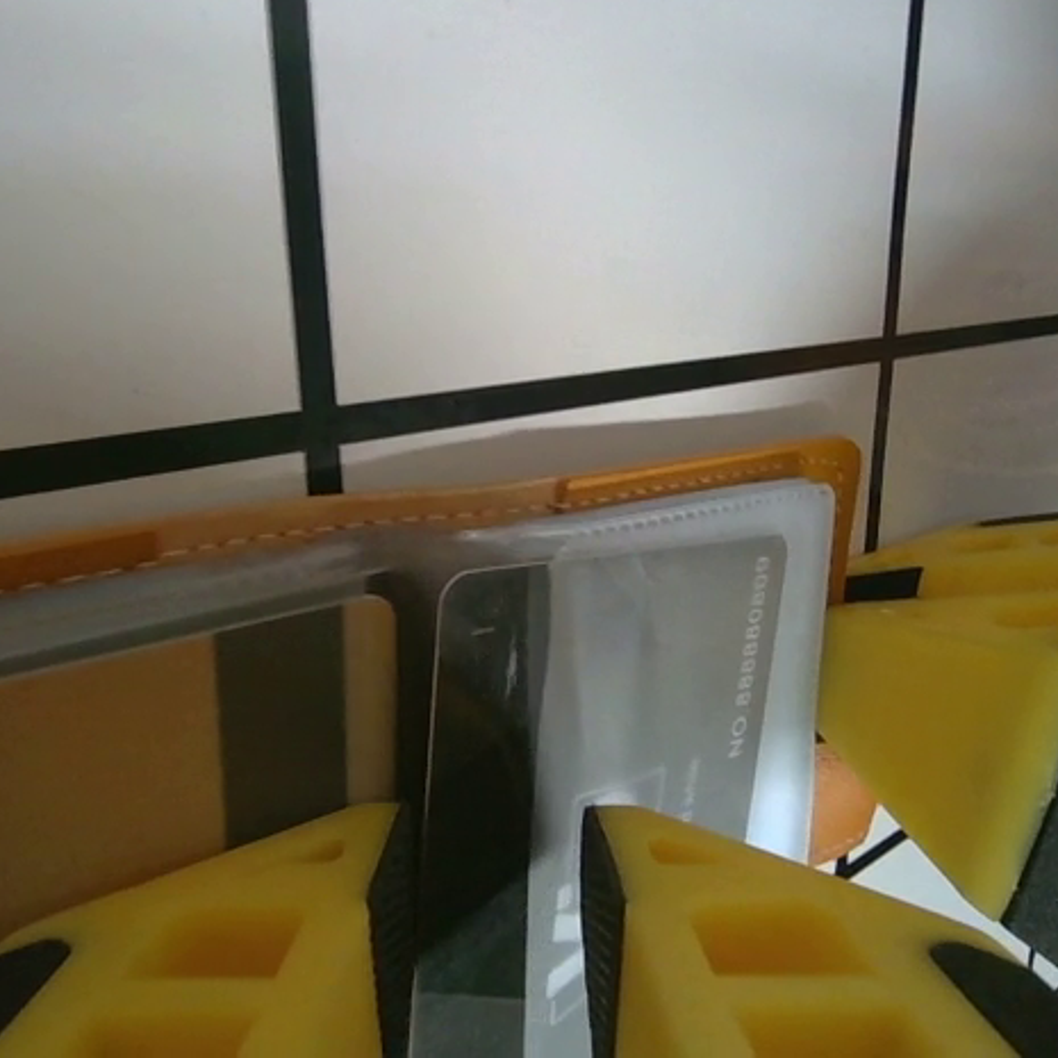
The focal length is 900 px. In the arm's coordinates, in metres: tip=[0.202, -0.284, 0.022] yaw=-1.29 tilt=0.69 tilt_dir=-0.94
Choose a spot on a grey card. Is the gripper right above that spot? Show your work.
Grey card: at (617, 695)
Spot straight below the gripper: (491, 838)
Error right in the picture ≈ 0.019 m
Error up in the picture ≈ 0.011 m
Picture right, in the arm's axes = (cos(yaw), sin(yaw)) = (cos(-1.29), sin(-1.29)) = (0.277, -0.961)
Picture up, in the arm's axes = (-sin(yaw), cos(yaw)) = (0.961, 0.277)
Move = error right · picture right + error up · picture up = 0.019 · (0.277, -0.961) + 0.011 · (0.961, 0.277) = (0.016, -0.015) m
Target = tip + move = (0.202, -0.284) + (0.016, -0.015) = (0.218, -0.299) m
Distance to move = √(0.016² + (-0.015)²) = 0.022 m
Lined up (within 0.02 m)? 0.022 ≥ 0.02, so no
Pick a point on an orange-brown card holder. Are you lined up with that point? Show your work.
Orange-brown card holder: at (697, 472)
Spot straight below the gripper: (491, 838)
Error right in the picture ≈ 0.043 m
Error up in the picture ≈ 0.032 m
Picture right, in the arm's axes = (cos(yaw), sin(yaw)) = (cos(-1.29), sin(-1.29)) = (0.277, -0.961)
Picture up, in the arm's axes = (-sin(yaw), cos(yaw)) = (0.961, 0.277)
Move = error right · picture right + error up · picture up = 0.043 · (0.277, -0.961) + 0.032 · (0.961, 0.277) = (0.043, -0.032) m
Target = tip + move = (0.202, -0.284) + (0.043, -0.032) = (0.245, -0.316) m
Distance to move = √(0.043² + (-0.032)²) = 0.054 m
Lined up (within 0.02 m)? 0.054 ≥ 0.02, so no
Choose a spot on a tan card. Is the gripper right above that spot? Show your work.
Tan card: at (37, 763)
Spot straight below the gripper: (491, 838)
Error right in the picture ≈ -0.040 m
Error up in the picture ≈ 0.020 m
Picture right, in the arm's axes = (cos(yaw), sin(yaw)) = (cos(-1.29), sin(-1.29)) = (0.277, -0.961)
Picture up, in the arm's axes = (-sin(yaw), cos(yaw)) = (0.961, 0.277)
Move = error right · picture right + error up · picture up = -0.040 · (0.277, -0.961) + 0.020 · (0.961, 0.277) = (0.008, 0.044) m
Target = tip + move = (0.202, -0.284) + (0.008, 0.044) = (0.210, -0.240) m
Distance to move = √(0.008² + 0.044²) = 0.045 m
Lined up (within 0.02 m)? 0.045 ≥ 0.02, so no
